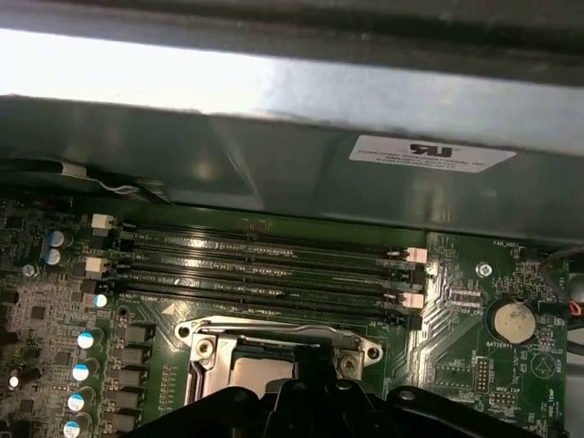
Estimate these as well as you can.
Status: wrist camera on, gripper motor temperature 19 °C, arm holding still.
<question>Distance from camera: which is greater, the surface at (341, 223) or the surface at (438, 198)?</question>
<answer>The surface at (341, 223).</answer>
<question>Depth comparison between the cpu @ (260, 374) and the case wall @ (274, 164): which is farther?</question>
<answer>The cpu.</answer>
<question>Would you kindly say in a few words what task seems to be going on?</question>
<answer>Working on a computer's processor socket</answer>
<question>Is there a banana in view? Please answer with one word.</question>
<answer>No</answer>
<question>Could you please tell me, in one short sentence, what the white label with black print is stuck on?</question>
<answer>The white label is on the grey metal wall of the case.</answer>
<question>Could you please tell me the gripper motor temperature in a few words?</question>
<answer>19 °C</answer>
